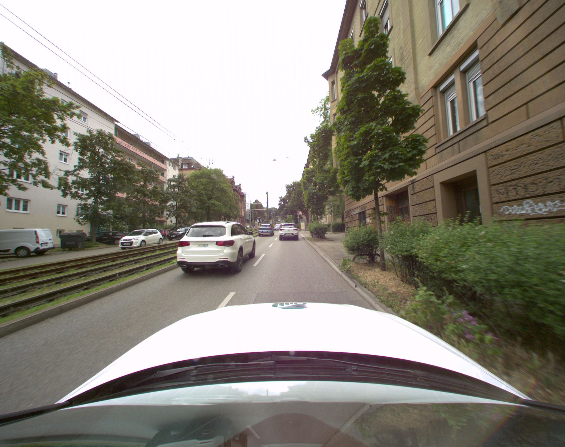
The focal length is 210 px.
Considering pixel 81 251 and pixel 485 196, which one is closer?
pixel 485 196

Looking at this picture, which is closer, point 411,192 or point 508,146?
point 508,146

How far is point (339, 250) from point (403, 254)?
6690 mm

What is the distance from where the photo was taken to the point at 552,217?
4095mm

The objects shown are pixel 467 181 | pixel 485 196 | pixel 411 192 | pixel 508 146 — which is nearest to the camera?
pixel 508 146

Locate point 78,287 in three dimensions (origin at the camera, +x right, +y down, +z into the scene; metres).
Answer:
(-4.94, 1.53, 5.04)

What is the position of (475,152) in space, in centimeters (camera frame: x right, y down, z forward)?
(505, -182, 564)

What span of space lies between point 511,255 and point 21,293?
882 cm

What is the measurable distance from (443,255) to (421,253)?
0.30 metres

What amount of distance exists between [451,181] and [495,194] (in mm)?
1785

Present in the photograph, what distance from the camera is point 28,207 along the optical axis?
62.7 feet

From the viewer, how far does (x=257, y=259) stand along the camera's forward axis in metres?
9.21

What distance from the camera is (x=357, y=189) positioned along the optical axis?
540cm

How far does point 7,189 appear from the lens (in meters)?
11.8

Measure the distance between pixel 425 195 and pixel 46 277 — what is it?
1298 centimetres

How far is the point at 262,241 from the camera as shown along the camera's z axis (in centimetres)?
1866

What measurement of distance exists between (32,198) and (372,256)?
29.0 m

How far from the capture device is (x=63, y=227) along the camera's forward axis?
21.9m

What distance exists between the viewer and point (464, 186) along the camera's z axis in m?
6.63

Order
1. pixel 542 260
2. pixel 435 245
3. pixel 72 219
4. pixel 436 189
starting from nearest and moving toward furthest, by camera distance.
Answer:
pixel 542 260 < pixel 435 245 < pixel 436 189 < pixel 72 219

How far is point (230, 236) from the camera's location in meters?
6.26

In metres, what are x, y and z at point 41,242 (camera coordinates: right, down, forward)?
(-16.43, 1.34, 14.20)

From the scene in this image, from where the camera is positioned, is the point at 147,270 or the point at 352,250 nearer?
the point at 352,250
